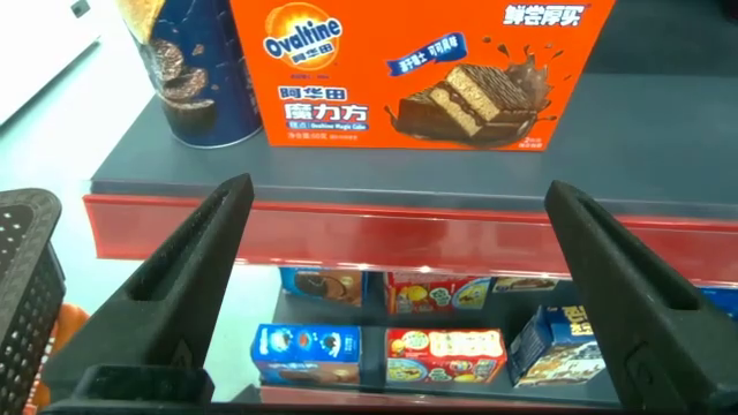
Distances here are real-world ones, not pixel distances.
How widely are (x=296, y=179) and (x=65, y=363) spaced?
170mm

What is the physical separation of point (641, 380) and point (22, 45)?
2353mm

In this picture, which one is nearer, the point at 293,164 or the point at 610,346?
the point at 610,346

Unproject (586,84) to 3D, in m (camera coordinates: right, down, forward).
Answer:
(0.166, -0.097, 0.288)

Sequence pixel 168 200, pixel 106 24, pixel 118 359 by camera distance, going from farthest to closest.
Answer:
pixel 106 24
pixel 168 200
pixel 118 359

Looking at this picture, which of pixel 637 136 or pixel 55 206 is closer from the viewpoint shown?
pixel 637 136

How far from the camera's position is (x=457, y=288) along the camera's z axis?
55.9cm

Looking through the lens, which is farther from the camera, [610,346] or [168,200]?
[168,200]

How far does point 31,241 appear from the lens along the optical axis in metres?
0.27

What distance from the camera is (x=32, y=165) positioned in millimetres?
1515

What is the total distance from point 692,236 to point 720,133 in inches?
3.71

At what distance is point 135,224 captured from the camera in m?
0.23

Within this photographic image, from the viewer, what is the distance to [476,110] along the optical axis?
0.22m

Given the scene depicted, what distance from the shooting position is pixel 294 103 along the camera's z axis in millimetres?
222

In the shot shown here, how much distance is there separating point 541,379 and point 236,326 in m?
0.84

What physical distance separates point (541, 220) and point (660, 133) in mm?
122

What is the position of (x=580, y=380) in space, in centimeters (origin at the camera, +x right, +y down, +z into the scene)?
(29.2, 23.3, 51.9)

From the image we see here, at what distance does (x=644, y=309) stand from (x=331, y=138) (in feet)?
0.63

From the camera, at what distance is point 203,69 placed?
8.23 inches

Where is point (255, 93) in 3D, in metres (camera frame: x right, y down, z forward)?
(-0.065, -0.068, 0.218)

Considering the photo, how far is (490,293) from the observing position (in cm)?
60.8

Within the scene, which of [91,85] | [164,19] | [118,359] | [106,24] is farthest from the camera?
[106,24]

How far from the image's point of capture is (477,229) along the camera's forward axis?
0.714 ft
